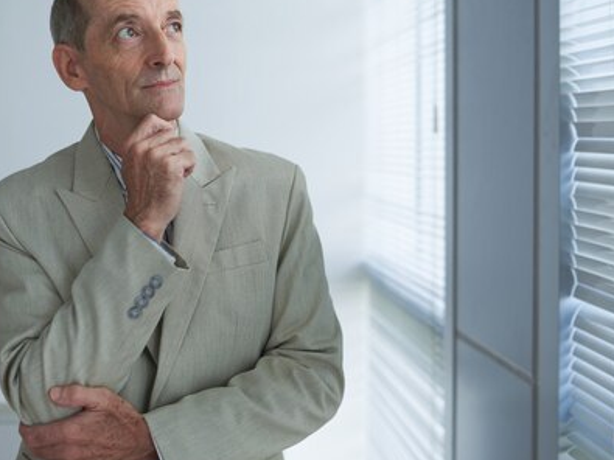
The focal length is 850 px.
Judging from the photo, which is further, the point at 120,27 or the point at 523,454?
the point at 523,454

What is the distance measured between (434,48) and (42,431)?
4.81 ft

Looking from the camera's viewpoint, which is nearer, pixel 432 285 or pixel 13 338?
pixel 13 338

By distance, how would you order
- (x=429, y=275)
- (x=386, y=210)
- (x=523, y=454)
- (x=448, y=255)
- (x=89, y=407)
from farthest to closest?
(x=386, y=210), (x=429, y=275), (x=448, y=255), (x=523, y=454), (x=89, y=407)

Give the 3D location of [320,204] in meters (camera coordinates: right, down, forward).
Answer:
(0.05, -0.10, 3.21)

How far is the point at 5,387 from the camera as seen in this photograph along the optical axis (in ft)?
4.34

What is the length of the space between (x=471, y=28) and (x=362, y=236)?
58.7 inches

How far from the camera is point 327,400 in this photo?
4.70 ft

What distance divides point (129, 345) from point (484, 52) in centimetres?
96

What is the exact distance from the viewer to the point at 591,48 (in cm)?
134

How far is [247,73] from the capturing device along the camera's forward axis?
10.3 feet

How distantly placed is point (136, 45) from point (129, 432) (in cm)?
59

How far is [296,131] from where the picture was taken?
10.4 ft

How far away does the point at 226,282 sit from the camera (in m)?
1.40

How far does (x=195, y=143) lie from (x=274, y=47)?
177cm

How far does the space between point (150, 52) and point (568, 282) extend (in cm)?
79

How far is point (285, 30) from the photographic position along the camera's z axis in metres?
3.13

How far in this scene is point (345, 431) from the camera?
325 centimetres

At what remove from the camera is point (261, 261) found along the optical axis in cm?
143

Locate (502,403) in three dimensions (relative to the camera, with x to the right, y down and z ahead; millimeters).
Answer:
(394, 348, 1718)

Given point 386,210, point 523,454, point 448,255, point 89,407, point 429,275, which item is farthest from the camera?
point 386,210

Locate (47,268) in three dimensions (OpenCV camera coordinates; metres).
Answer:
(-0.41, 0.06, 1.37)
